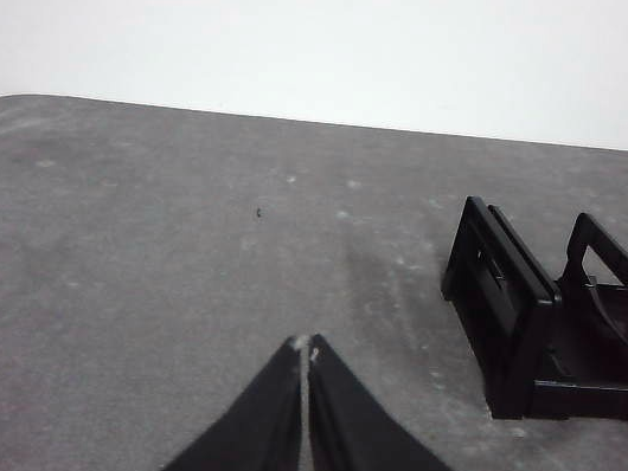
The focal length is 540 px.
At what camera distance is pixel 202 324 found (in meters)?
0.34

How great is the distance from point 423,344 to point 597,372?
106mm

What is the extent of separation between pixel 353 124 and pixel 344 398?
0.67 m

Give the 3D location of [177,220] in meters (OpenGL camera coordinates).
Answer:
(-0.115, 0.012, -0.449)

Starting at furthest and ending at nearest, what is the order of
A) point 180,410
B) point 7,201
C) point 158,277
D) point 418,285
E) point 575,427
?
point 7,201 > point 418,285 > point 158,277 > point 575,427 > point 180,410

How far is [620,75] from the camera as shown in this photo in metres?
0.71

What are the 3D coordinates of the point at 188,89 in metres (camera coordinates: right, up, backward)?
(-0.166, 0.194, -0.708)

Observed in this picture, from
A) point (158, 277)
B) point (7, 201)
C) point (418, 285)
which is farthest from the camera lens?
point (7, 201)

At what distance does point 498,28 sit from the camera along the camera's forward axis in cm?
67.6

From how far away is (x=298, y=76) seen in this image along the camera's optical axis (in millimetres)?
702

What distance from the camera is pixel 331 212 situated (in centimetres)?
49.4

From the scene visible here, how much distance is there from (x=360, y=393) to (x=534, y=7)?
2.291 ft

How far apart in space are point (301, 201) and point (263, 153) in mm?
124

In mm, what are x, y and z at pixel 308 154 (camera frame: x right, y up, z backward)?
(-6, 94, -618)

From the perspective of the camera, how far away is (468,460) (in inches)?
10.70

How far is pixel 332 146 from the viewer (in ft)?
2.14

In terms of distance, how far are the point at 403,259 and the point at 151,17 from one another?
460 mm

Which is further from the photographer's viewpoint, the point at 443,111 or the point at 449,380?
the point at 443,111

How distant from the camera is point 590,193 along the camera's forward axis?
0.61 meters

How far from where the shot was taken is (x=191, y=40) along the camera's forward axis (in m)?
0.68

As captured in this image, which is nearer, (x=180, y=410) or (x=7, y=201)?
(x=180, y=410)

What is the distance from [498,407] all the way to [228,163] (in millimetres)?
374

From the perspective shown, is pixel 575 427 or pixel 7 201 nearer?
pixel 575 427
